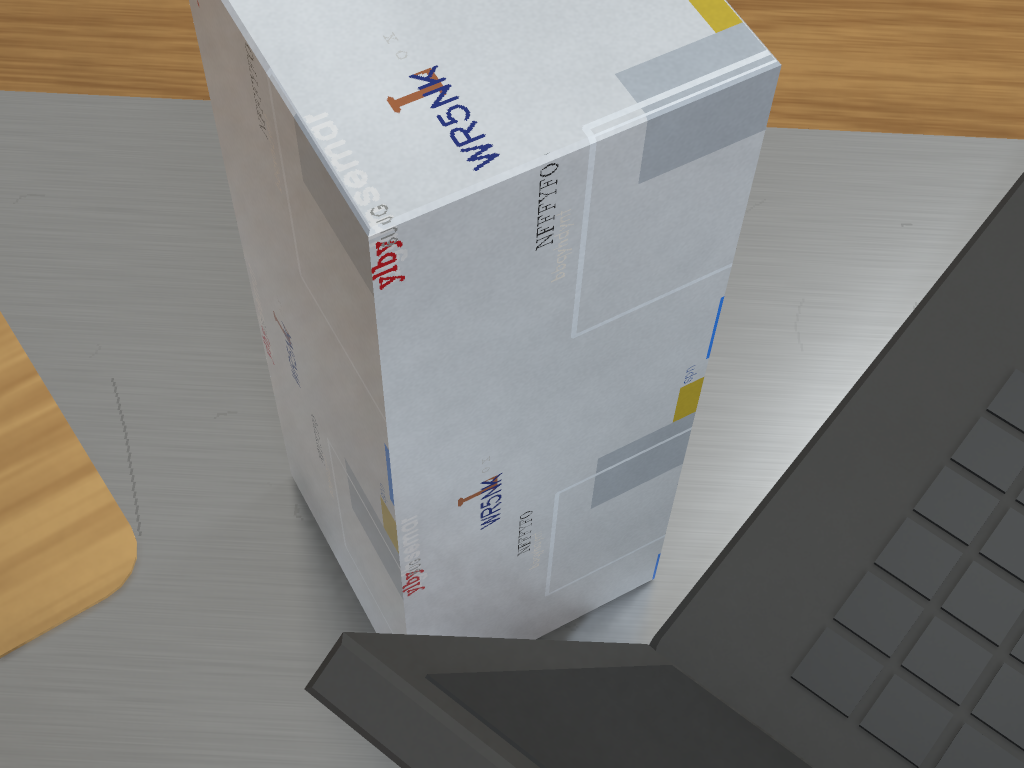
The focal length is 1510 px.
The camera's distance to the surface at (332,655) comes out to 6.8 inches.
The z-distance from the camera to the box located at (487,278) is 9.1 inches.
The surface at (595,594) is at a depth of 14.6 inches.
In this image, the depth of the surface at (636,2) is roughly 9.1 inches.
